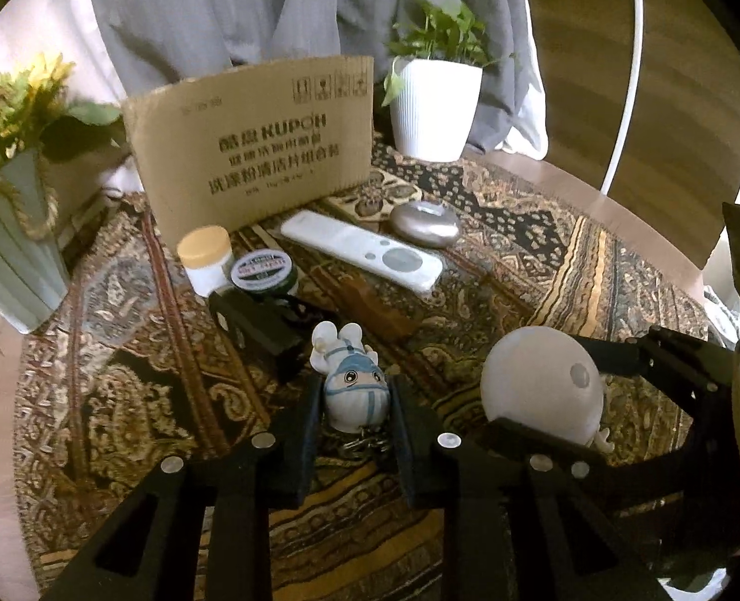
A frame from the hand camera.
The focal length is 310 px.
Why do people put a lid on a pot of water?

So it boils faster.

Roughly how far is point (232, 135) from the point at (354, 391) in the actual scene (m)? Number only.

0.213

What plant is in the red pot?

The pot is white; it holds a leafy green plant.

the depth at point (213, 152) (m)? Number only.

0.197

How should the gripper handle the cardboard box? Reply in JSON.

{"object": "cardboard box", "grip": "gentle pinch on an edge", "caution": "avoid crushing the cardboard or knocking over nearby items"}

Is the point at (354, 391) out past 0.2 m from the camera?

no

Let me know the depth of point (232, 135). In m, please. Number only.

0.199

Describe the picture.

A black gripper is at a small white and blue toy on a patterned cloth, with a cardboard box, a white remote, small jars and potted plants around it.

